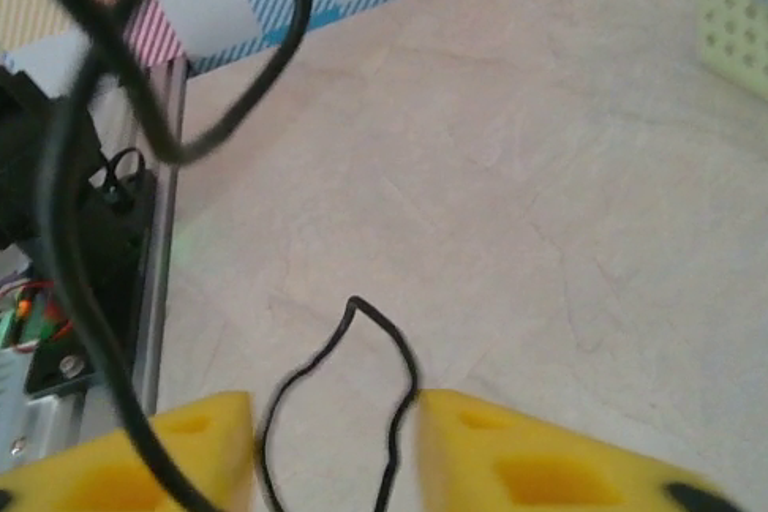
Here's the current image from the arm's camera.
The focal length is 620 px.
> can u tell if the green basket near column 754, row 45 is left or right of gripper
right
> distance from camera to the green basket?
approx. 335 mm
